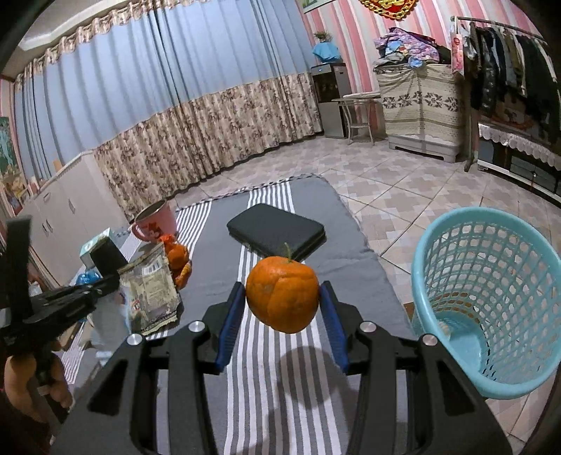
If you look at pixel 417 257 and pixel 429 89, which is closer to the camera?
pixel 417 257

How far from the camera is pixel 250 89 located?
7.135 ft

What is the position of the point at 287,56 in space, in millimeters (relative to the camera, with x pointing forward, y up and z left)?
(2137, 2239, -79)

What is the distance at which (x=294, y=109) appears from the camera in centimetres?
251.9

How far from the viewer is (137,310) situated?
222mm

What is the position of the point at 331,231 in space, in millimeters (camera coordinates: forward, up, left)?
(292, -2, -69)

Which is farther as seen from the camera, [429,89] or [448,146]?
[448,146]

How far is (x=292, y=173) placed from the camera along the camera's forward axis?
183.9 cm

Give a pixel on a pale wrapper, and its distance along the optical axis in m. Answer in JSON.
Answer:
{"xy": [105, 319], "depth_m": 0.224}

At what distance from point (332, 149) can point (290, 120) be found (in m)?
0.809

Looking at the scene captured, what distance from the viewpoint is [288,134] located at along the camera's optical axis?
2648 millimetres

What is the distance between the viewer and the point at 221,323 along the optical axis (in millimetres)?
80

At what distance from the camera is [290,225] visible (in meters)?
0.297

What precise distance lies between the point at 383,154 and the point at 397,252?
1.310 metres

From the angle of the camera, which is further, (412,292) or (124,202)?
(124,202)

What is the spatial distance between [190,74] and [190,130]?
670 millimetres

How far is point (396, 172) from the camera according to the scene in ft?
4.686

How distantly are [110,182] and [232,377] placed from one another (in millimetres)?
2415
